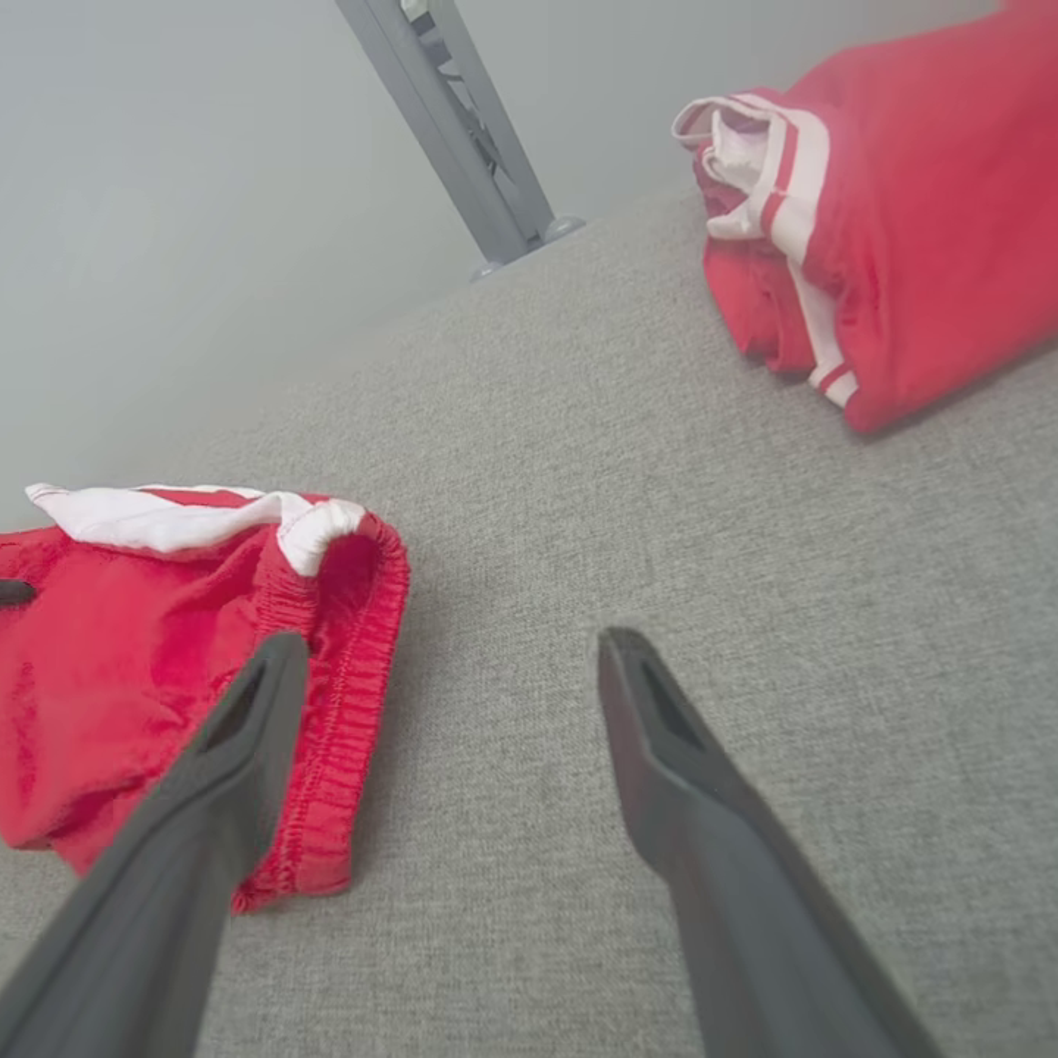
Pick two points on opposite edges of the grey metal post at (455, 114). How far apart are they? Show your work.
Real size ≈ 6.9 cm
Opposite edges: (414, 138), (497, 91)
Apparent size = √((497 − 414)² + (138 − 91)²) = 95 px
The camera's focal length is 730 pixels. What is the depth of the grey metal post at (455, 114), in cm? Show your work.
Distance = focal length × real size ÷ apparent size = 730 × 6.9 ÷ 95 = 53.0 cm
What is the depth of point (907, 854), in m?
0.118
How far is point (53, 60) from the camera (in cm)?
52.1
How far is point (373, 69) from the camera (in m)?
0.514
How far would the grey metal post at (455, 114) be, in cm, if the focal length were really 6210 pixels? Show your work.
Distance = focal length × real size ÷ apparent size = 6210 × 6.9 ÷ 95 = 451.0 cm
